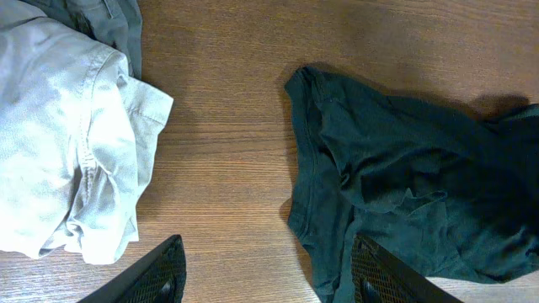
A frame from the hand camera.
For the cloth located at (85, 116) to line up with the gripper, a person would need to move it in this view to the right.
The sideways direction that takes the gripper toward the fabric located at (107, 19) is left.
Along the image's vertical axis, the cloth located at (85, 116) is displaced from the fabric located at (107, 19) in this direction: down.
